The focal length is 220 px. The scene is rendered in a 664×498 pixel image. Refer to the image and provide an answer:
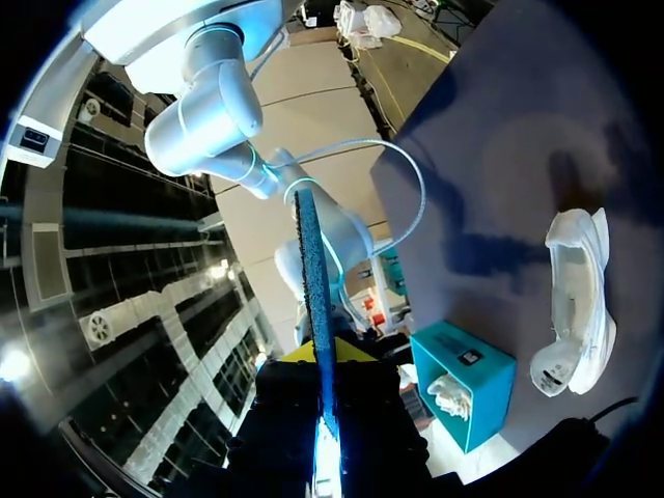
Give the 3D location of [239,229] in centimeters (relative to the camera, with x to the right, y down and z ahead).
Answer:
(-89.8, -23.9, 203.4)

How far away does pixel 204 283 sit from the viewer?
249.23 inches

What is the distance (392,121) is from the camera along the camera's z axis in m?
1.854

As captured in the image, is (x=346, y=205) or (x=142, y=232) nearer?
(x=346, y=205)

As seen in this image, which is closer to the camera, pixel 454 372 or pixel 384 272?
pixel 454 372

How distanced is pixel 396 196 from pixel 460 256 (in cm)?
36.7

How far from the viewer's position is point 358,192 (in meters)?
2.146

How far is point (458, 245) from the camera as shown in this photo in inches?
19.66

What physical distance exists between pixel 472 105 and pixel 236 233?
2.142 meters

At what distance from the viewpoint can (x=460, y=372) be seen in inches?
15.33

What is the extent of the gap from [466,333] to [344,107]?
2.348 metres

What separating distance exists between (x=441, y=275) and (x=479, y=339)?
24.0 cm

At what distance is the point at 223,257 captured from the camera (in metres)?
7.692

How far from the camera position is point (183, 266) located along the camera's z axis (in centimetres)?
549.9

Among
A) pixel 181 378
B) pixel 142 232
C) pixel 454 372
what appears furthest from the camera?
pixel 142 232

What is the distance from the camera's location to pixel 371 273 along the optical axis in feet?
5.982

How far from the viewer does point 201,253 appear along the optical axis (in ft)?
21.660

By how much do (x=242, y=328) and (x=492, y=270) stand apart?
8441mm

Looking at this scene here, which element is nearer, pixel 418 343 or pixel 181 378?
pixel 418 343

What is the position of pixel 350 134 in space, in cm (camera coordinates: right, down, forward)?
(21.1, -125.7, 205.9)

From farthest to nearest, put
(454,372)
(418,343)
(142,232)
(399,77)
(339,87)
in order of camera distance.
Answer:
(142,232) > (339,87) > (399,77) > (418,343) > (454,372)

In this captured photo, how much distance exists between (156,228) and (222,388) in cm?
508.3

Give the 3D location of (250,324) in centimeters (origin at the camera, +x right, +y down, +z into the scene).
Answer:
(-312.3, 275.8, 793.2)
